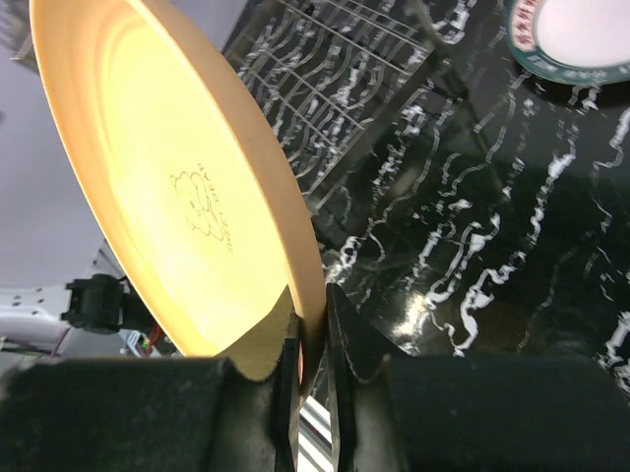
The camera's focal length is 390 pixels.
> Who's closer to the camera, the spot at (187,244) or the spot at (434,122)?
Pretty sure it's the spot at (187,244).
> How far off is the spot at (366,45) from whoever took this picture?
0.590 metres, roughly.
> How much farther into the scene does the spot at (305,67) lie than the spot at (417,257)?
I'd say 0.209 metres.
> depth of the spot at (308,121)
Roughly 0.617 metres from the viewpoint.
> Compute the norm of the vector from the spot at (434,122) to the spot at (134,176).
The distance is about 0.382 metres.
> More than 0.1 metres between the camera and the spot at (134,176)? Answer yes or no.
Yes
